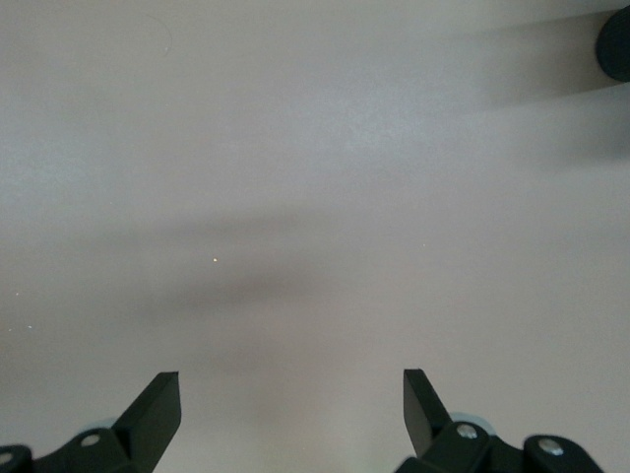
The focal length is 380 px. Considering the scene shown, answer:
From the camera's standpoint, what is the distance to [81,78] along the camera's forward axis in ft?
1.725

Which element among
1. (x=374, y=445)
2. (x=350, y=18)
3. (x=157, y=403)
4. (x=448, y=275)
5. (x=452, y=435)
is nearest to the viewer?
(x=452, y=435)

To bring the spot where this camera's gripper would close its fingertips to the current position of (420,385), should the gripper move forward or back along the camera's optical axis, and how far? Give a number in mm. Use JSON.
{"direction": "back", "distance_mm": 31}

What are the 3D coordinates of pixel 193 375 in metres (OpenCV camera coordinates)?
(-0.200, 0.222, 0.610)

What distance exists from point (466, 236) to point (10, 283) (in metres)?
0.698

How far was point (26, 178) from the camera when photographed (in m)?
0.552

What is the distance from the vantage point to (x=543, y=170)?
545mm

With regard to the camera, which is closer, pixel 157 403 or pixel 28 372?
pixel 157 403

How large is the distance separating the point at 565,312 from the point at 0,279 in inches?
34.39

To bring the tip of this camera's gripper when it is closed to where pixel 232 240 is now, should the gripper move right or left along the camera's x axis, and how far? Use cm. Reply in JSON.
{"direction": "left", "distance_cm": 11.5}

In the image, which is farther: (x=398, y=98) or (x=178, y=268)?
(x=178, y=268)

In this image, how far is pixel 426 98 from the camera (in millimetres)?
528

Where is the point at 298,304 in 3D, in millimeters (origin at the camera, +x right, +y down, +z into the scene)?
(-29, 103, 586)

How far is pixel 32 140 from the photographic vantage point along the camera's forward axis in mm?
542

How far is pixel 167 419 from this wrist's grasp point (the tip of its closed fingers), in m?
0.051

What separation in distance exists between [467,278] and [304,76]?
0.378 m

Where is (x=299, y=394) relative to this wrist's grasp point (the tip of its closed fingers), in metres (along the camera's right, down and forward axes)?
(-0.018, 0.193, 0.451)

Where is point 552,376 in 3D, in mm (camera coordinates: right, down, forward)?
(377, 223, 605)

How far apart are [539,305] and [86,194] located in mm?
705

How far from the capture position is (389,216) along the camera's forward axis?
0.560 meters

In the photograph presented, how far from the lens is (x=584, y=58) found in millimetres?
517

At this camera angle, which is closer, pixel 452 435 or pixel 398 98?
pixel 452 435

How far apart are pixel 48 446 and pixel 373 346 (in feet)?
1.872

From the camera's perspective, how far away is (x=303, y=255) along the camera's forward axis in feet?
1.875

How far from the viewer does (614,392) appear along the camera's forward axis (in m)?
0.609

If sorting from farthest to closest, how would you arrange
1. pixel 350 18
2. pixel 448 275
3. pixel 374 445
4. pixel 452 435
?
pixel 374 445
pixel 448 275
pixel 350 18
pixel 452 435

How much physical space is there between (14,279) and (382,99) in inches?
24.23
